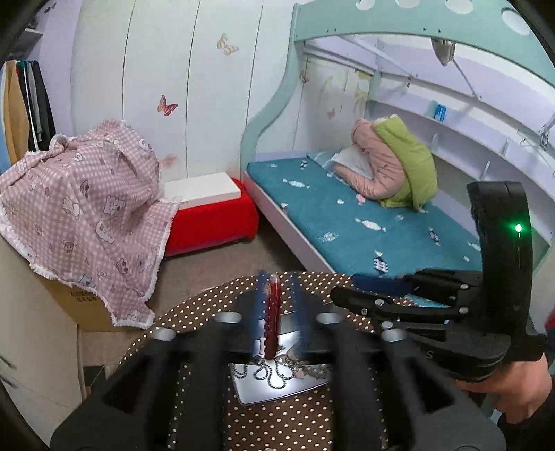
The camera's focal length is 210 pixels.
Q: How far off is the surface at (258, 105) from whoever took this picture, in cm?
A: 124.9 centimeters
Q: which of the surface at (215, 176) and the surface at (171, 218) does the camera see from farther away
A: the surface at (215, 176)
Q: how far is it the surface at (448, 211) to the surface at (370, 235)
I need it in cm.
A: 92.5 centimeters
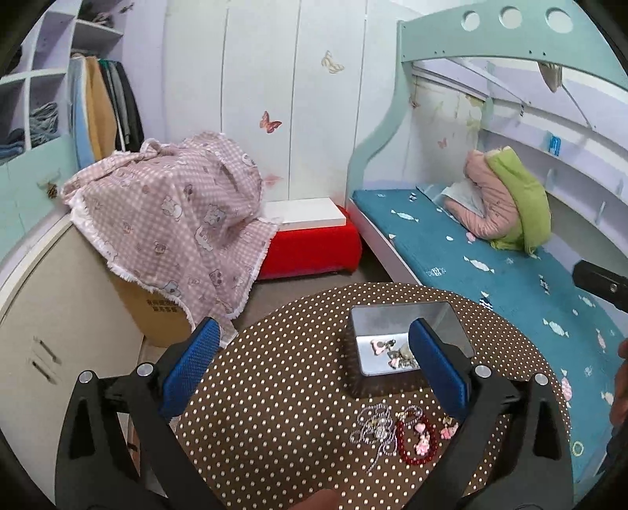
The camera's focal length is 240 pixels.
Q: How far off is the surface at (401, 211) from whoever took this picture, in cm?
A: 132.7 centimeters
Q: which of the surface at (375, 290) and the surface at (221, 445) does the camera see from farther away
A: the surface at (375, 290)
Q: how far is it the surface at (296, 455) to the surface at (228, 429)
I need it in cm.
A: 8.0 centimeters
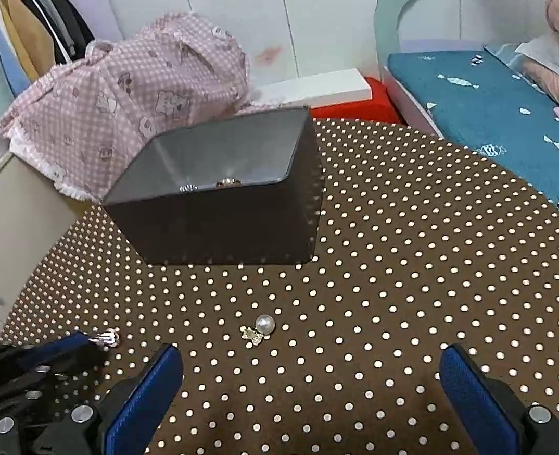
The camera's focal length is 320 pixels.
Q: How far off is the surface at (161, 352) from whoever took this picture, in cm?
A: 9.8 centimeters
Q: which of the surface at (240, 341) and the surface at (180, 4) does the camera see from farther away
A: the surface at (180, 4)
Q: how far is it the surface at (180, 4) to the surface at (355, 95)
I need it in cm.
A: 87.1 centimeters
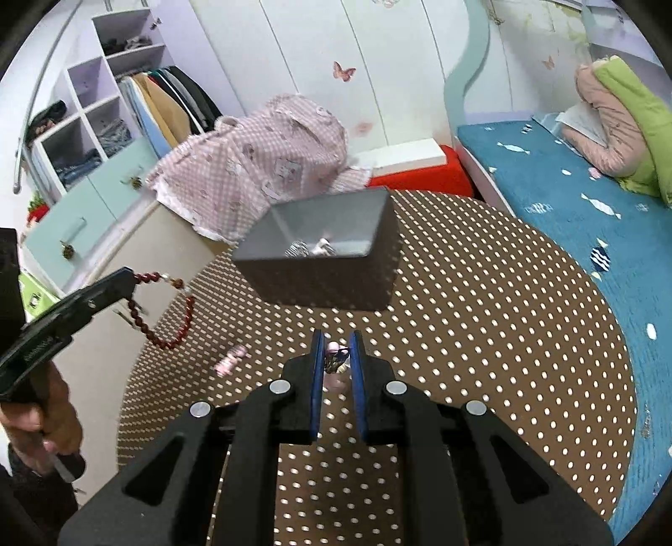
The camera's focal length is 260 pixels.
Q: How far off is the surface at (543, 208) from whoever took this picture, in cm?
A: 57.9 centimeters
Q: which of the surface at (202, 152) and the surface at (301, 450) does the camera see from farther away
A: the surface at (202, 152)
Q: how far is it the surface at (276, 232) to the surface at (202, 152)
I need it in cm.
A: 70.0 centimeters
